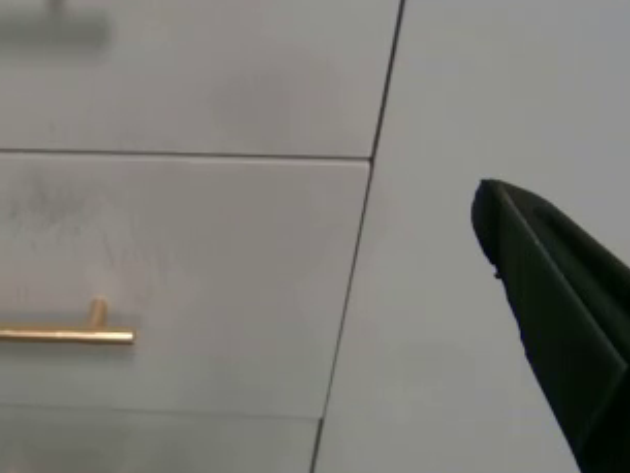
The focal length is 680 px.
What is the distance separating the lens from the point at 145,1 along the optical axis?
0.965 feet

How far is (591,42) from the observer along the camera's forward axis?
1.125 feet

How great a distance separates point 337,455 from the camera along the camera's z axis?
1.845ft

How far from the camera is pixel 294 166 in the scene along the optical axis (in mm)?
367

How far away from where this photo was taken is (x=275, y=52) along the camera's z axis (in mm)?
322

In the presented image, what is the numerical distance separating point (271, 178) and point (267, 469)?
0.30 m

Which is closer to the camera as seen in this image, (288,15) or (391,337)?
(288,15)

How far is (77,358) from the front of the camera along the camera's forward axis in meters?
0.45

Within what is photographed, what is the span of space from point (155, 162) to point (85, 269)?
9.2 cm

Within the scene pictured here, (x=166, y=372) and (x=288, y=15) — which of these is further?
(x=166, y=372)

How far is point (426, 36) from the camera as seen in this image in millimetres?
328

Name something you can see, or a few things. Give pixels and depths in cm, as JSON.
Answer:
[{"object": "drawers", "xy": [34, 73], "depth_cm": 30.8}]

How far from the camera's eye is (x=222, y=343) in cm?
45.6

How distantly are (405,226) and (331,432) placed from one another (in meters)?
0.21

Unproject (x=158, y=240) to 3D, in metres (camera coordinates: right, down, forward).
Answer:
(-0.092, 0.003, 0.389)

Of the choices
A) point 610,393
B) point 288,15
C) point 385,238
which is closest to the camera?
point 610,393

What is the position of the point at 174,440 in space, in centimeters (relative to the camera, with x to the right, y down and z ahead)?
(-11.1, 16.2, 52.7)

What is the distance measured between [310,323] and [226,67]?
0.19 meters
